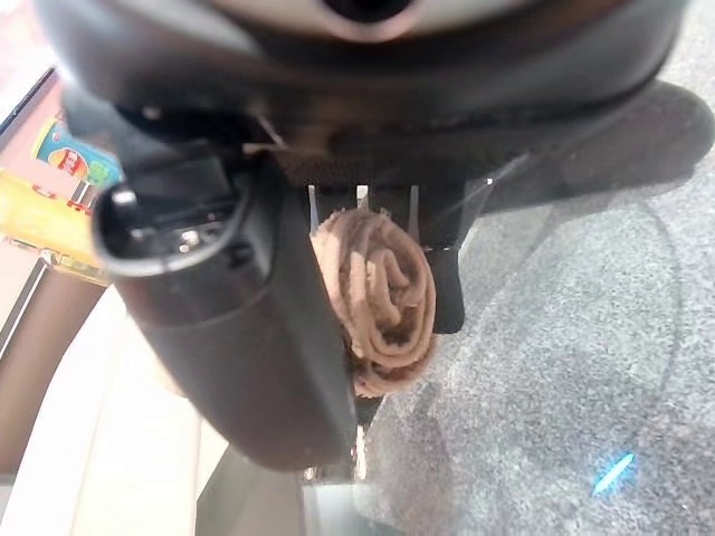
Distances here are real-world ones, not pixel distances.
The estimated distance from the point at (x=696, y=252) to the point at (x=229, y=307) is fifty centimetres.
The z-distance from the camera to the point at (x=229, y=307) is six centimetres.
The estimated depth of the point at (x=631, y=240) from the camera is forty-one centimetres.
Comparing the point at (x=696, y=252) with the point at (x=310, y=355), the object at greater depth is the point at (x=696, y=252).
